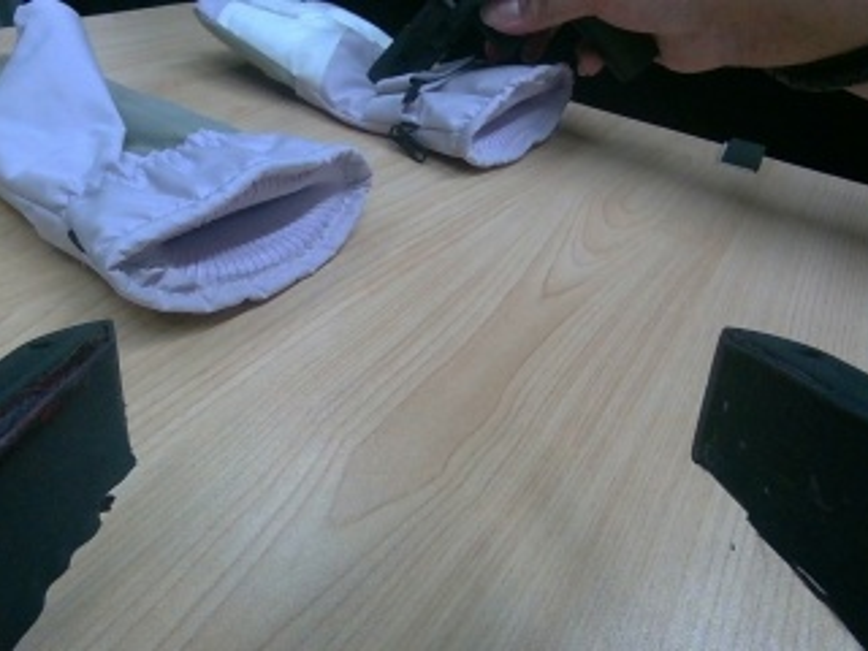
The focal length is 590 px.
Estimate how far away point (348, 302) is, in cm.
21.5
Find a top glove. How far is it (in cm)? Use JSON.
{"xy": [476, 115], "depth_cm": 29.6}
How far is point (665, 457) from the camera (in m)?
0.169
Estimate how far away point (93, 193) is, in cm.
19.9
